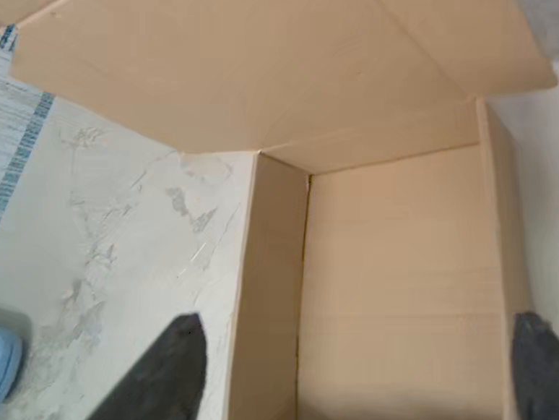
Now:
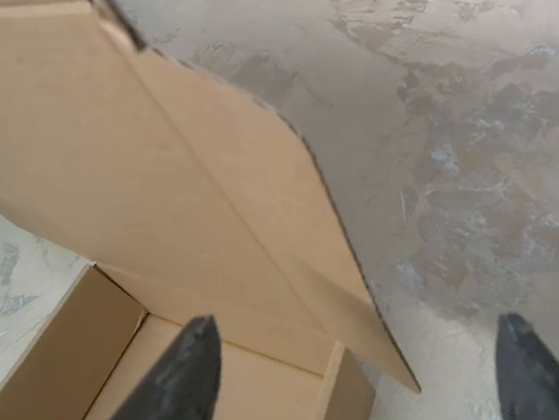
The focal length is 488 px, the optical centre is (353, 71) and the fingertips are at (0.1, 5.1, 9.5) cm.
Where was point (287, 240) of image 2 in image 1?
[443, 4]
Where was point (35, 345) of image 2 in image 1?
[251, 219]
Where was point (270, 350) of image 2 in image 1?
[421, 147]
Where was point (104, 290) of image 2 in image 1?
[275, 169]
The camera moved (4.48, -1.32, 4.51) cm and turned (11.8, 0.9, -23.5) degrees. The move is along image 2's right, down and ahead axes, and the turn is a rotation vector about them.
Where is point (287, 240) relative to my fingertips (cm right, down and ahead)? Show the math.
In image 1: (443, 4)
Lens distortion: small
Without the rotation = (443, 4) rotated by (-11.8, -0.9, 23.5) degrees = (434, 142)
Disparity in x = 434 − 287 = 147 px
Pixels from centre = 434 − 353 = 81 px
Depth = (focal length × move right − pixels from centre × move ahead) / disparity = (488 × 4.48 − 81 × 4.51) / 147 = (2186.24 − 365.31) / 147 = 1820.93 / 147 = 12.4 cm
Right of the camera ≈ -1.7 cm
Down from the camera ≈ 4.0 cm
From the fingertips = (right, down, depth) − fingertips = (-1.7, 4.0, 12.4) − (0.1, 5.1, 9.5) = (-1.8, -1.1, 2.9) cm
Would the fingertips close on that exact spot? no
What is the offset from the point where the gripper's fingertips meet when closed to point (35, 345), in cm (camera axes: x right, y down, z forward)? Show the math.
In image 1: (251, 219)
Lens distortion: small
Without the rotation = (251, 219) rotated by (-11.8, -0.9, 23.5) degrees = (159, 274)
Disparity in x = 159 − 35 = 124 px
Pixels from centre = 159 − 353 = -194 px
Depth = (focal length × move right − pixels from centre × move ahead) / disparity = (488 × 4.48 − (-194) × 4.51) / 124 = (2186.24 − (-874.94)) / 124 = 3061.18 / 124 = 24.7 cm
Right of the camera ≈ -16.1 cm
Down from the camera ≈ 13.0 cm
From the fingertips = (right, down, depth) − fingertips = (-16.1, 13.0, 24.7) − (0.1, 5.1, 9.5) = (-16.2, 7.9, 15.2) cm
Would the fingertips close on that exact spot? no
